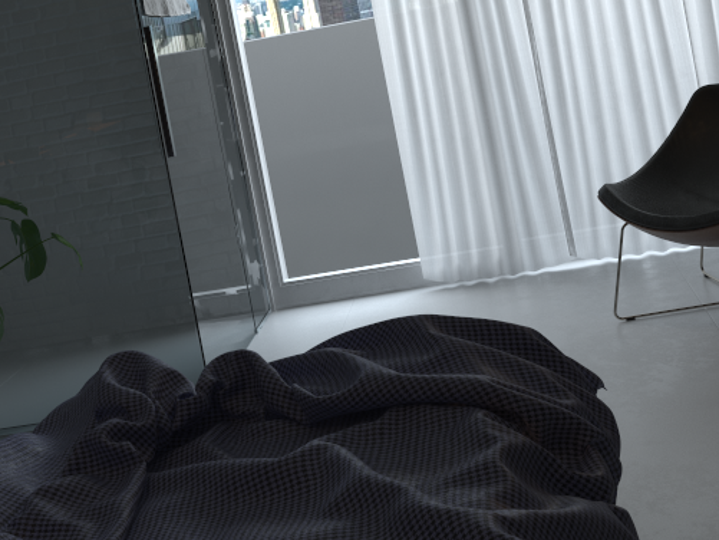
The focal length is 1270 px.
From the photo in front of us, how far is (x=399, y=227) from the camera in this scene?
17.8 feet

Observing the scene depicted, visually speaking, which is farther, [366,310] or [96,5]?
[366,310]

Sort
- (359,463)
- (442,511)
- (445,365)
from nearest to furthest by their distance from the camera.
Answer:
(442,511), (359,463), (445,365)

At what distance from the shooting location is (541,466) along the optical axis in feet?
6.21

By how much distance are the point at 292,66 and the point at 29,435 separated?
126 inches

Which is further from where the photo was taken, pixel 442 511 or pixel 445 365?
pixel 445 365

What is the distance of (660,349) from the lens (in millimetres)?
4022

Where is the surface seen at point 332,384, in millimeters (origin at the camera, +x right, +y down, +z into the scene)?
(-47, 189, 2216)

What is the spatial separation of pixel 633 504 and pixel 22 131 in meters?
2.32

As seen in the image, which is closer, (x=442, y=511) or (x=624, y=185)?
(x=442, y=511)

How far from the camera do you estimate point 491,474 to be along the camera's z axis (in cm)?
179

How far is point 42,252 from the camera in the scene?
3.90 m

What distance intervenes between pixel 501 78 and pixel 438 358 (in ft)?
10.2

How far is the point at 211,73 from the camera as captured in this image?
5.01 m

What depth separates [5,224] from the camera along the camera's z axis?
4.26 meters

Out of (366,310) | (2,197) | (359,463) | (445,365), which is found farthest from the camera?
(366,310)

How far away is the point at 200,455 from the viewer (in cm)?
216

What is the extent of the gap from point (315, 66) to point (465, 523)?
12.7ft

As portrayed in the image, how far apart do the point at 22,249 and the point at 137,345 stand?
0.54 meters

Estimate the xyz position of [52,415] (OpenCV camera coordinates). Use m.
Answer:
(-0.58, 0.27, 2.45)

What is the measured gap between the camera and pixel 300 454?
1931 mm

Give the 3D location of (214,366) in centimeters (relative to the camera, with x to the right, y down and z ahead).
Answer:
(-26, 17, 230)

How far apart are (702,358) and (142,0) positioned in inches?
82.2
